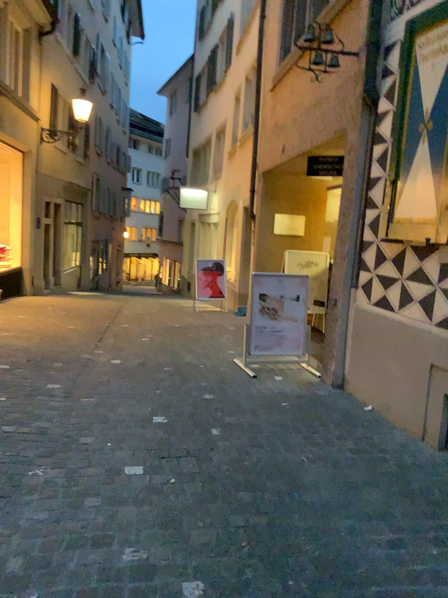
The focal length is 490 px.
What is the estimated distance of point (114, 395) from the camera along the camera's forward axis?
407 centimetres

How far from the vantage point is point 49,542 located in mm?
2100

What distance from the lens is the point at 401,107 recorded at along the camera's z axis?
12.4 feet

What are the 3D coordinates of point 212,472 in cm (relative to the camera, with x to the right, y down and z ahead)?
(-6, 101, 278)

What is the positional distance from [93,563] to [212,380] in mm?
2791

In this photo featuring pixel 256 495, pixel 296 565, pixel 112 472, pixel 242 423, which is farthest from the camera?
pixel 242 423

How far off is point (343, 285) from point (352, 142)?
128 centimetres

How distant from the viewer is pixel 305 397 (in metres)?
4.34

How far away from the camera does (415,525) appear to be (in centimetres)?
237

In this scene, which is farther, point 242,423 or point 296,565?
point 242,423

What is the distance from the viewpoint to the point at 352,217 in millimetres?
4383

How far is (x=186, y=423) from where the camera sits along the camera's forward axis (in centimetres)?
355

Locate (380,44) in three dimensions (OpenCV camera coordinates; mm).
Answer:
(1316, -2074, 4141)

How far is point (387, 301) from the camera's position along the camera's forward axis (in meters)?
3.93

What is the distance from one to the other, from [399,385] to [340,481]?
1212 mm

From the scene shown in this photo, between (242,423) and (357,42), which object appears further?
(357,42)

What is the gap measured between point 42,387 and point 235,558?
8.50ft

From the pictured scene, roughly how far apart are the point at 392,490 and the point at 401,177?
2262 millimetres

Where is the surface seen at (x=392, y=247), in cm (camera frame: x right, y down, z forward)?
(133, -35, 388)

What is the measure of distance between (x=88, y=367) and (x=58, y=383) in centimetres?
59

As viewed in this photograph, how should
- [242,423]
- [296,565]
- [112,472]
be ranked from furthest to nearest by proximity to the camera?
[242,423]
[112,472]
[296,565]

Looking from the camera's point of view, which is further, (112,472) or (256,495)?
(112,472)

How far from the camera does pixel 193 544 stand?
6.95 ft
